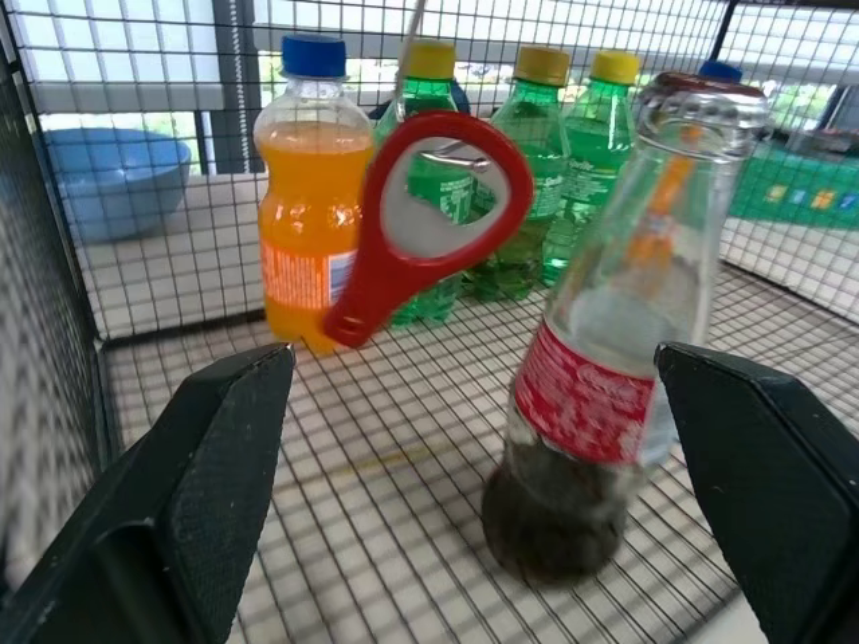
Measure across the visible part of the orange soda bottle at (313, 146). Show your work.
Real span ≈ 16.2 cm
Edge pixels: (308, 35), (324, 352)
Span in pixels = √((324 − 308)² + (352 − 35)²) = 317 px
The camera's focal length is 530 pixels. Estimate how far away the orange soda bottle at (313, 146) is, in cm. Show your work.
Depth = focal length × real span / span in pixels = 530 × 16.2 / 317 = 27.1 cm
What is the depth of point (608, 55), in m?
0.327
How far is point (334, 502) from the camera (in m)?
0.224
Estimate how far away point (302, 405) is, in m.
0.271
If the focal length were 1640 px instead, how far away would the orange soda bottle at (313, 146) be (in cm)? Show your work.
Depth = focal length × real span / span in pixels = 1640 × 16.2 / 317 = 83.8 cm
